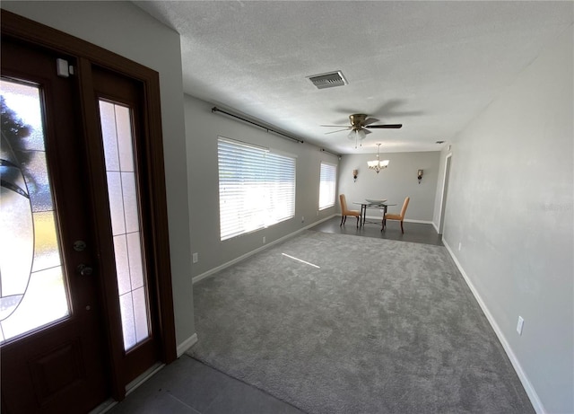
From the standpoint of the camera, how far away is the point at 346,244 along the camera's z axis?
15.8ft

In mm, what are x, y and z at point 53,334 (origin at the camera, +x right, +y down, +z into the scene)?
(-1209, 659, 1160)

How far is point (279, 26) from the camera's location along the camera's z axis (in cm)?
145

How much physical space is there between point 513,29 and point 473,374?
2351 mm

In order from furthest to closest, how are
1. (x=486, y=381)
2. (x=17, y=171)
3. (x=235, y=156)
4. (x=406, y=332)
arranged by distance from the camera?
(x=235, y=156) > (x=406, y=332) > (x=486, y=381) > (x=17, y=171)

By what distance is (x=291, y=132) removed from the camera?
4676mm

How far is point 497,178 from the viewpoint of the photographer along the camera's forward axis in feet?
7.54

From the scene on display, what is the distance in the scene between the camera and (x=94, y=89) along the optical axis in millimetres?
1220

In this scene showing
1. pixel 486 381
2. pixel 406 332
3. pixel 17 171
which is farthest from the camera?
pixel 406 332

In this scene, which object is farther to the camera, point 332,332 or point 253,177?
point 253,177

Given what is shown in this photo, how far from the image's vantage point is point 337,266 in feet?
11.9

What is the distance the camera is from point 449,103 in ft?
9.12

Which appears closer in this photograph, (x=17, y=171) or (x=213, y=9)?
(x=17, y=171)

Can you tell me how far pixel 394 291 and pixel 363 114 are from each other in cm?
243

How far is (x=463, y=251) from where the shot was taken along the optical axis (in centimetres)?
340

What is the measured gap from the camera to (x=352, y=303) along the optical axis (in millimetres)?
2561

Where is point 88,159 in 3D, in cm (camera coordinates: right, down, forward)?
(-105, -25, 119)

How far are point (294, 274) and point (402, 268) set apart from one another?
175 cm

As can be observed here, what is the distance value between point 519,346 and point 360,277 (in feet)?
5.53

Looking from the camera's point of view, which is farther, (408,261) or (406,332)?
(408,261)

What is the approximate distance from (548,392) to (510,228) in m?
1.16

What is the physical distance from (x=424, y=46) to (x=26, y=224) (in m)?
2.61

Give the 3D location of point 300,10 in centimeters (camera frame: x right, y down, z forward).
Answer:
(8, -114, 130)
